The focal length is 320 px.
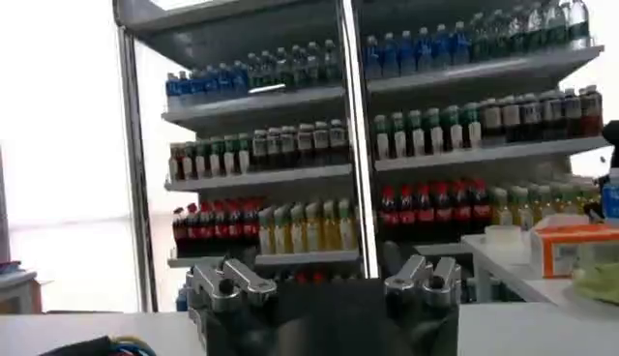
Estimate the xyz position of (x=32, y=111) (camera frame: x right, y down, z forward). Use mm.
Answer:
(-2214, -571, 2498)

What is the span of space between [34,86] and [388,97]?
276.8cm

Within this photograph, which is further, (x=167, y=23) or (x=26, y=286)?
(x=167, y=23)

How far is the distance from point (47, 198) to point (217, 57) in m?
1.884

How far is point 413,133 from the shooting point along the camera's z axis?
133.7cm

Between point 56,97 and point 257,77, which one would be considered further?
point 56,97

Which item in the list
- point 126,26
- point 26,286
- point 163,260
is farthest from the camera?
point 163,260

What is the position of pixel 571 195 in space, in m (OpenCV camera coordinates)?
(0.980, 0.044, 1.203)

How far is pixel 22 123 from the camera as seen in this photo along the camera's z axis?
2520 mm

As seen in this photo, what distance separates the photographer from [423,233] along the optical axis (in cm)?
132.8

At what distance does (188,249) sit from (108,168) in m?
1.301

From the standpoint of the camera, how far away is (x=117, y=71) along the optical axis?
2.339 meters

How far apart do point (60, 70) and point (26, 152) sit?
710 mm

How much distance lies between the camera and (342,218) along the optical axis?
53.98 inches

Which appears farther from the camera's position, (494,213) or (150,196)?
(150,196)

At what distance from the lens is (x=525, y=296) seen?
0.649 m

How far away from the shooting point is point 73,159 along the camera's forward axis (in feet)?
7.954

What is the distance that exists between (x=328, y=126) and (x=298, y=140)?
0.493 ft

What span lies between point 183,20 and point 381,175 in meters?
1.167

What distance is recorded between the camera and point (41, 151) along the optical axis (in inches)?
97.92

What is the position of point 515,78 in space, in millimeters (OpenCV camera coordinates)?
(856, -444, 1338)

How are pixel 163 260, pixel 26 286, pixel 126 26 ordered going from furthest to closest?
pixel 163 260 → pixel 126 26 → pixel 26 286

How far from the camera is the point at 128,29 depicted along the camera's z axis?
144.1 centimetres
